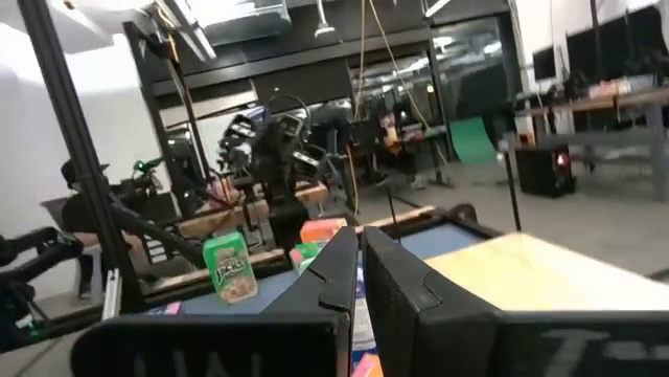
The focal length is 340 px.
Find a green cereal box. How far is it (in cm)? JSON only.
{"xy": [226, 251], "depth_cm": 65.9}
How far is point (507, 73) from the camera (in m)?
4.196
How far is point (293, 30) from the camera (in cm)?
307.9
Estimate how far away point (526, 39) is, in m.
4.009
